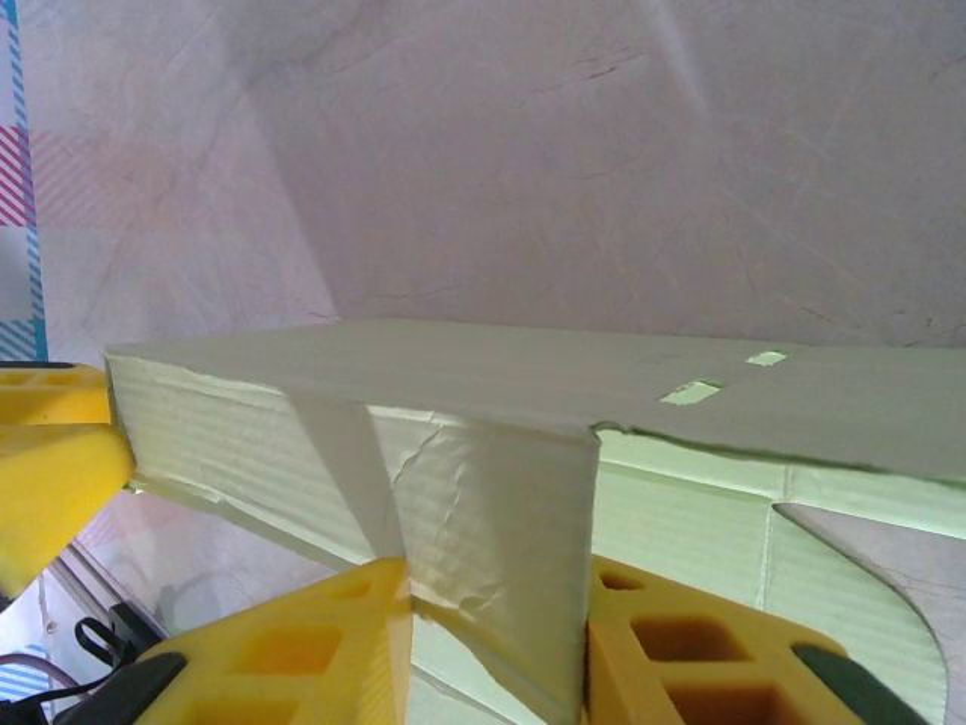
Please estimate the fingertips' distance from the paper box @ [441, 444].
1) 1.6 cm
2) 2.7 cm
2) 2.7 cm
